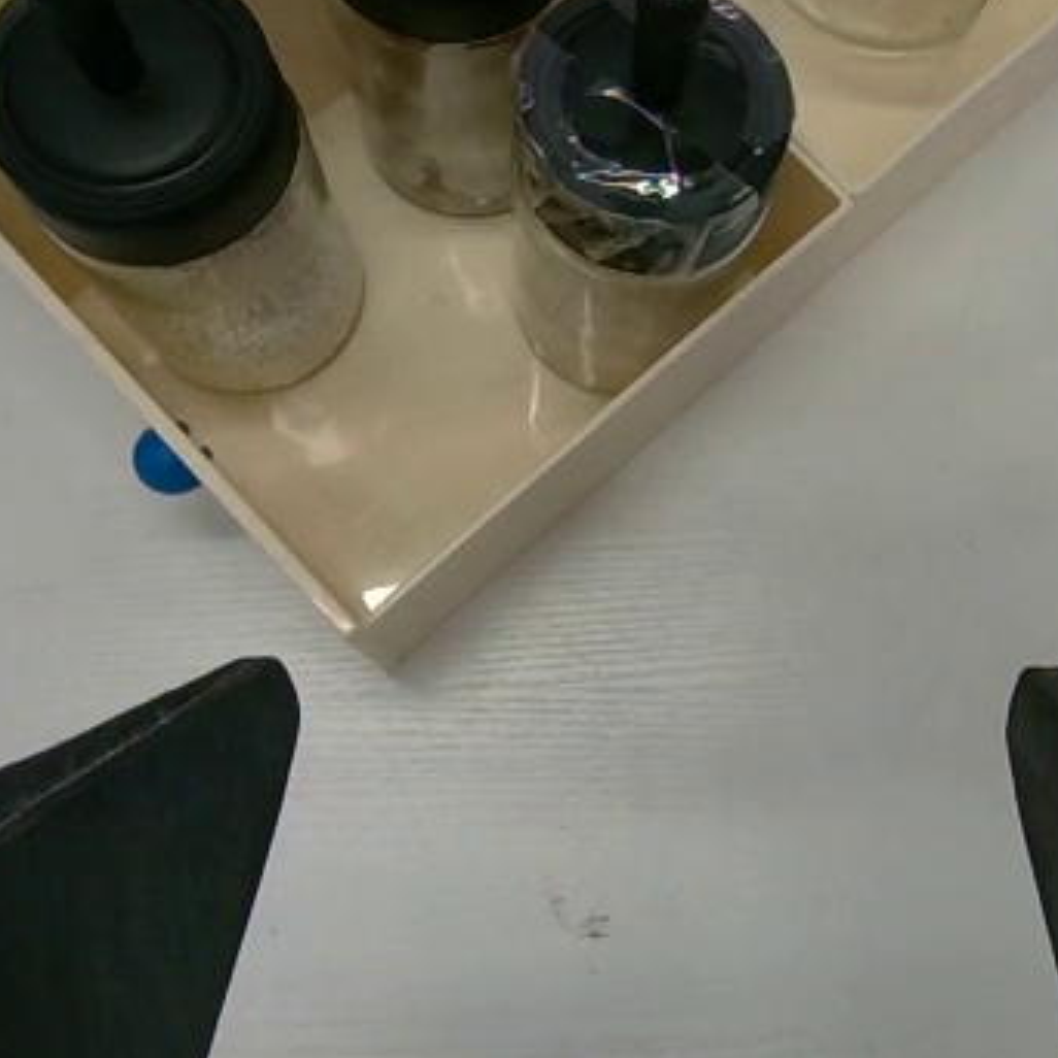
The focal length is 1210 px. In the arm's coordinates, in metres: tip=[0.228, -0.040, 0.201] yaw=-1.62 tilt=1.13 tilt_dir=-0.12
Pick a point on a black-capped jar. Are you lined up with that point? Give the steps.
Black-capped jar: at (134, 103)
Where the gripper would land, going straight down: (581, 775)
Offset right in the picture ≈ -0.098 m
Offset up in the picture ≈ 0.125 m
Picture right, in the arm's axes = (cos(yaw), sin(yaw)) = (cos(-1.62), sin(-1.62)) = (-0.049, -0.999)
Picture up, in the arm's axes = (-sin(yaw), cos(yaw)) = (0.999, -0.049)
Move = offset right · picture right + offset up · picture up = -0.098 · (-0.049, -0.999) + 0.125 · (0.999, -0.049) = (0.130, 0.092) m
Goal = tip + move = (0.228, -0.040) + (0.130, 0.092) = (0.358, 0.052) m
Distance to move = √(0.130² + 0.092²) = 0.159 m
Lined up (within 0.02 m)? 0.159 ≥ 0.02, so no
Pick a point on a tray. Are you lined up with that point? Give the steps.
Tray: at (403, 474)
Where the gripper would land, going straight down: (581, 775)
Offset right in the picture ≈ -0.053 m
Offset up in the picture ≈ 0.083 m
Picture right, in the arm's axes = (cos(yaw), sin(yaw)) = (cos(-1.62), sin(-1.62)) = (-0.049, -0.999)
Picture up, in the arm's axes = (-sin(yaw), cos(yaw)) = (0.999, -0.049)
Move = offset right · picture right + offset up · picture up = -0.053 · (-0.049, -0.999) + 0.083 · (0.999, -0.049) = (0.086, 0.049) m
Goal = tip + move = (0.228, -0.040) + (0.086, 0.049) = (0.314, 0.009) m
Distance to move = √(0.086² + 0.049²) = 0.099 m
Lined up (within 0.02 m)? 0.099 ≥ 0.02, so no
